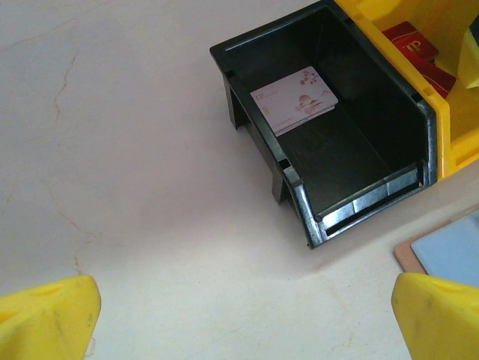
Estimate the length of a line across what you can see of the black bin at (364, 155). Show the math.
Real size ≈ 18.0 cm
Opposite edges: (281, 19), (382, 208)
Apparent size = √((382 − 281)² + (208 − 19)²) = 214 px
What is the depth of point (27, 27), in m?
0.393
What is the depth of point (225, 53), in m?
0.245
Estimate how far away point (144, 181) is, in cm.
29.5
